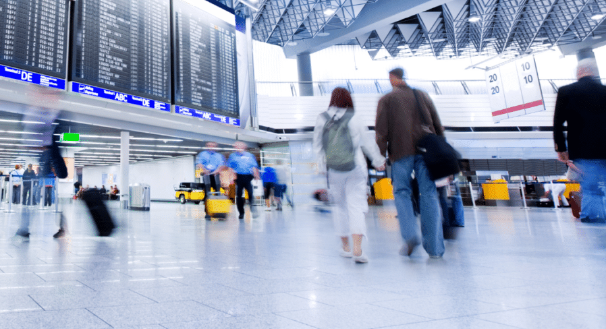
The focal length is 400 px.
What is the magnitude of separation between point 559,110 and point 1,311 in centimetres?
393

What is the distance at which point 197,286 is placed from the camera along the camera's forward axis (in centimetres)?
240

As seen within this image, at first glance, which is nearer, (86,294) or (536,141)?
(86,294)

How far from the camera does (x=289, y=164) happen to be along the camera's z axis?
21.8m

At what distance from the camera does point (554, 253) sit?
3.36m

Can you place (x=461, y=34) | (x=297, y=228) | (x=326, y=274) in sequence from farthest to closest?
(x=461, y=34) > (x=297, y=228) > (x=326, y=274)

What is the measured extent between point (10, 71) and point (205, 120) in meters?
5.14

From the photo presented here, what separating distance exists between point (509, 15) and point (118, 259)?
23678mm

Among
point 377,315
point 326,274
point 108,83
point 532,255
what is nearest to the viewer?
point 377,315

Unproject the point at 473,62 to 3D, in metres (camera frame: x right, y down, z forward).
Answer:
(13.02, -7.82, 30.61)

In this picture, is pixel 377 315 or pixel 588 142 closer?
pixel 377 315

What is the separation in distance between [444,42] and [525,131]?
24.9 ft

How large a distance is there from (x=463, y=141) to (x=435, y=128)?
22868 millimetres

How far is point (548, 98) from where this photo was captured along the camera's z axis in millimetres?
24932

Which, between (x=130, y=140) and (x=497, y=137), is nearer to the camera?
(x=130, y=140)

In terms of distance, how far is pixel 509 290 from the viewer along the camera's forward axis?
83.4 inches

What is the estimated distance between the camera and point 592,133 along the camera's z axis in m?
3.08

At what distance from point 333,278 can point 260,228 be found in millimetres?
4144

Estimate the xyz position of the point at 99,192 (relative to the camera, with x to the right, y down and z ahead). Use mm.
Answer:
(-2446, 336, 4886)

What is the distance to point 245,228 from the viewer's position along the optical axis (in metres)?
6.64

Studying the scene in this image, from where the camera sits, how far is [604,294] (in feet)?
6.40

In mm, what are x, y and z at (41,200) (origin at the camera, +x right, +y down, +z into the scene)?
(-7730, 1065, 12032)

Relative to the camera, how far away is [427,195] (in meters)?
3.34
